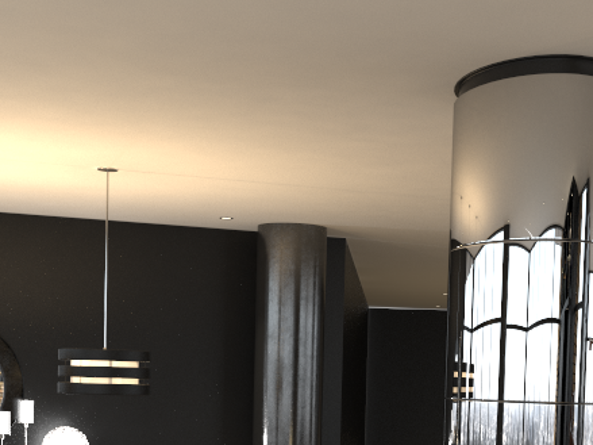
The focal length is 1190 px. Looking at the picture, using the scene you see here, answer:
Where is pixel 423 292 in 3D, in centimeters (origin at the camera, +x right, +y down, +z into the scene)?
(173, 94, 1633)

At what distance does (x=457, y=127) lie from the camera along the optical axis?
483 centimetres

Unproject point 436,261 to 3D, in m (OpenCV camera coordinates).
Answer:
(1.40, 0.38, 12.02)

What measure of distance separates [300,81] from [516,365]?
1.48 metres

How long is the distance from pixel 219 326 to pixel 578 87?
5834 millimetres

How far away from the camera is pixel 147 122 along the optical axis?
591cm

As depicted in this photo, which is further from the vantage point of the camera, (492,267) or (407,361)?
(407,361)

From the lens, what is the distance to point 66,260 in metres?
9.53

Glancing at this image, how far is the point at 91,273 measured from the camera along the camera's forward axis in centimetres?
958

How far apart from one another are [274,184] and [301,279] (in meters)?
1.90

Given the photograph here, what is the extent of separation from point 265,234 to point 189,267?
745 millimetres

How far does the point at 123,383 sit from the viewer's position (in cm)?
697

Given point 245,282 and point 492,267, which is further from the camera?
point 245,282

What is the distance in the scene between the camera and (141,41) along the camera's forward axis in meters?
4.52

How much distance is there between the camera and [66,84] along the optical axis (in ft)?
17.1

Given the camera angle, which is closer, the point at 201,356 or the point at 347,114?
the point at 347,114

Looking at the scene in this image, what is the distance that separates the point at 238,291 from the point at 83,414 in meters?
1.61

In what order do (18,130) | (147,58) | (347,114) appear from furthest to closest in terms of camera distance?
(18,130) → (347,114) → (147,58)

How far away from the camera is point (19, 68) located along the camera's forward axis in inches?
196

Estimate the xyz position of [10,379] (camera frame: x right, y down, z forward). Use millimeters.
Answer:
(-2202, 1202, 9269)

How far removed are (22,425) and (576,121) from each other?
612cm

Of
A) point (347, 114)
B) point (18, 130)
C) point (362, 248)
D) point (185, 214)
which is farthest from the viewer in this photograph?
point (362, 248)

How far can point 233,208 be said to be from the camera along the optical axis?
345 inches
